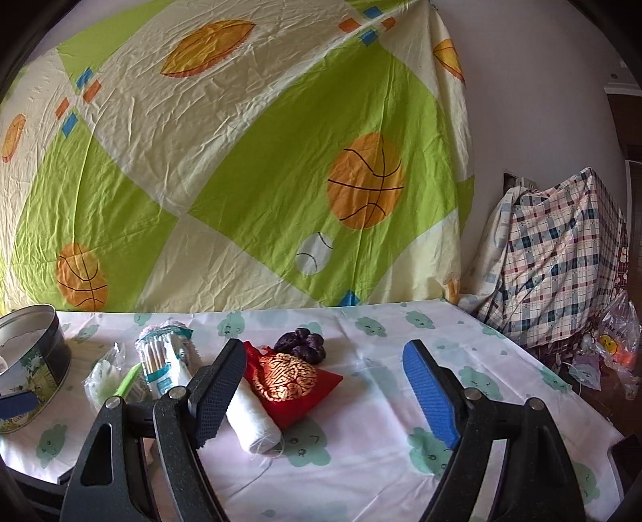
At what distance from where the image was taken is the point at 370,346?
320mm

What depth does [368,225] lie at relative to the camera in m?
0.405

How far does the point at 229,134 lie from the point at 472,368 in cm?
46.2

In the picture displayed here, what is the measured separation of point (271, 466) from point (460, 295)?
470mm

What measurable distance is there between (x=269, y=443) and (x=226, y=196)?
330mm

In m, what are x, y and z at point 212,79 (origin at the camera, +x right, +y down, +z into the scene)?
(-0.169, -0.299, 0.256)

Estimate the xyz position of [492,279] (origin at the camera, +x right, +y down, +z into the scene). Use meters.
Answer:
(0.370, 0.006, 0.450)

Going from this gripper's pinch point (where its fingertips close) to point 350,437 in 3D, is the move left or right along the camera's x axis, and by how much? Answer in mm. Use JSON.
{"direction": "right", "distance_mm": 22}

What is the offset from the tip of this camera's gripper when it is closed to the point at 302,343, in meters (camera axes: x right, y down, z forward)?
(-0.027, 0.045, 0.160)

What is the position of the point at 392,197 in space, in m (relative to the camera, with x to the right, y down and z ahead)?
(0.117, -0.135, 0.396)

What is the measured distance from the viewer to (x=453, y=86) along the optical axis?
1.080 feet

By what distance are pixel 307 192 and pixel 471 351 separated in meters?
0.345

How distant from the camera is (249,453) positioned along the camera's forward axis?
15.7cm

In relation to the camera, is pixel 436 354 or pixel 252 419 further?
pixel 436 354

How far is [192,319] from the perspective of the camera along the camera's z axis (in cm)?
36.6

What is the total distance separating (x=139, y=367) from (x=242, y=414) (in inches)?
4.71

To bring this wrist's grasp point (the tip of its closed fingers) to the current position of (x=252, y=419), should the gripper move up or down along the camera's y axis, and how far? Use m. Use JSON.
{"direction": "down", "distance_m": 0.074}

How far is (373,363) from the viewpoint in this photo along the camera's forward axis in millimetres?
283

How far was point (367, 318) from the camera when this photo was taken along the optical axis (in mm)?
401

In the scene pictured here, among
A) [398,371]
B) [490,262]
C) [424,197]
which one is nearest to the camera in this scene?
[398,371]

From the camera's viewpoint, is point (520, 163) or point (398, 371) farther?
point (520, 163)

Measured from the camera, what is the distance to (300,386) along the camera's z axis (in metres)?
0.206

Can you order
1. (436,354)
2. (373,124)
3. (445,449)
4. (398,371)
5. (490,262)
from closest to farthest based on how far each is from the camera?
(445,449) < (398,371) < (436,354) < (373,124) < (490,262)

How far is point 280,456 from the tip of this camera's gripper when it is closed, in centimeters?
11.8

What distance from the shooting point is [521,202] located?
0.413m

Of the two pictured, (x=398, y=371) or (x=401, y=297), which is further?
(x=401, y=297)

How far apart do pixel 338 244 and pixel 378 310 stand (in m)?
0.137
